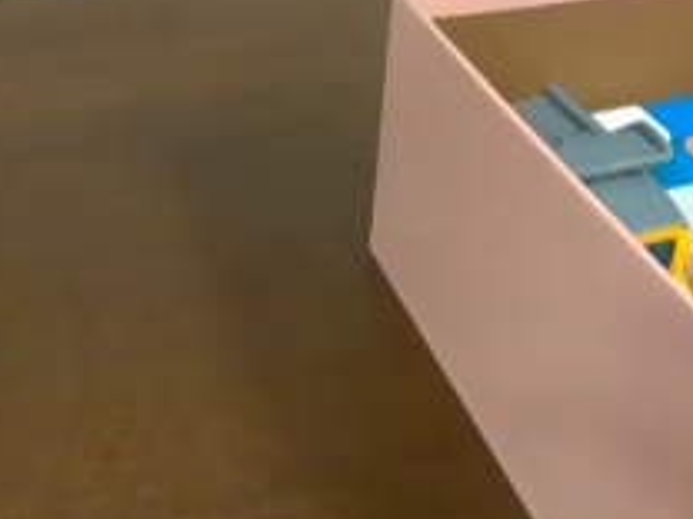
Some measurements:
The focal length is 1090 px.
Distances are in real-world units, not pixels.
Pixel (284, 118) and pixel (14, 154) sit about 0.119 meters from each other.
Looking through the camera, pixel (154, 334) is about 0.362 meters away.
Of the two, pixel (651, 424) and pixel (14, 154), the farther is pixel (14, 154).
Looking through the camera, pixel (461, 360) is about 0.344 meters away.
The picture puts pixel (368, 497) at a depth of 0.314 meters.
